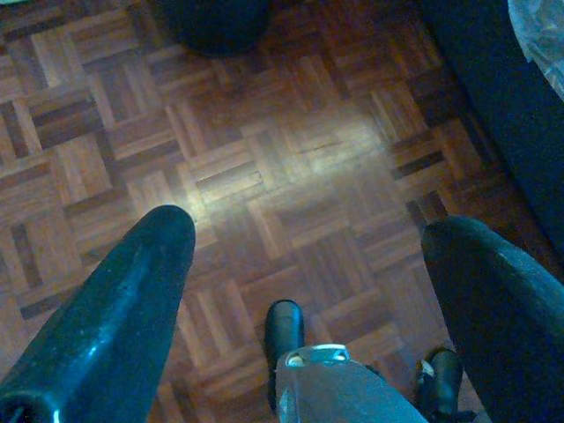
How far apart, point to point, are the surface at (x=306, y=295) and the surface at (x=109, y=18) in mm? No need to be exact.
691
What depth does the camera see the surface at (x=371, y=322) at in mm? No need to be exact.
653
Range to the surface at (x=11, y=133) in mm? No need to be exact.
675
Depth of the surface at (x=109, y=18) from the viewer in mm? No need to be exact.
727
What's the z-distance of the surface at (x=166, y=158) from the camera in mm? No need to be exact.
682
